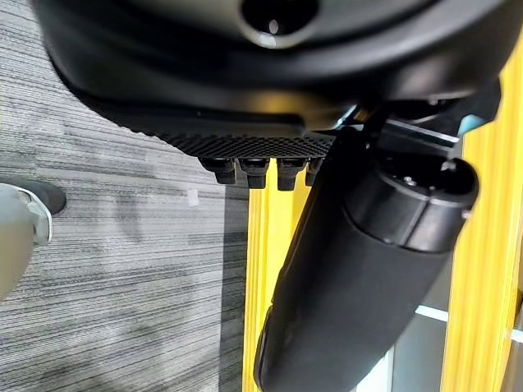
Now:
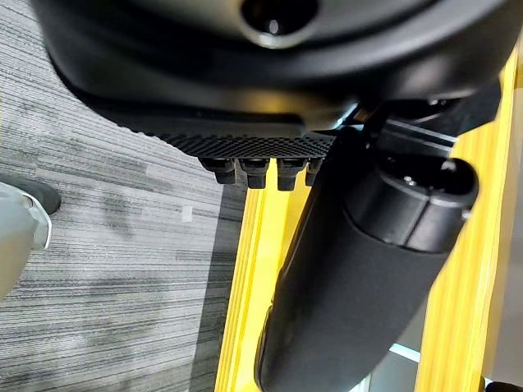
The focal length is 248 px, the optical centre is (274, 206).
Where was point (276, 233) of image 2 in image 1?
[285, 207]
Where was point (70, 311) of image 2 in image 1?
[94, 304]
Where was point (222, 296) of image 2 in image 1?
[239, 275]
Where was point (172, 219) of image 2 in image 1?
[178, 204]
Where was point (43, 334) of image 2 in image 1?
[73, 329]
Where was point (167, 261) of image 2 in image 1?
[181, 247]
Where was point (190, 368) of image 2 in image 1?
[217, 346]
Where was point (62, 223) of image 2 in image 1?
[71, 219]
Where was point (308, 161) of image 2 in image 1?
on the gripper
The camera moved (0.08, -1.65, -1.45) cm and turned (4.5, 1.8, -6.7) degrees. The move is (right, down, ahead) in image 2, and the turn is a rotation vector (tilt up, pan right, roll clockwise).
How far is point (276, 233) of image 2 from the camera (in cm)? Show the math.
Same point in image 1: (285, 207)
Lens distortion: small
Corrected for the turn = (285, 207) rotated by (-4.5, -1.8, 6.7) degrees = (276, 227)
Disparity in y = 227 - 233 = -6 px, too small to triangulate
Estimated depth ≈ 60.1 cm
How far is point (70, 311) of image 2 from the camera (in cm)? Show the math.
Same point in image 1: (94, 304)
Lens distortion: small
Corrected for the turn = (94, 304) rotated by (-4.5, -1.8, 6.7) degrees = (64, 306)
Disparity in x = 64 - 70 = -6 px, too small to triangulate
Estimated depth ≈ 51.1 cm
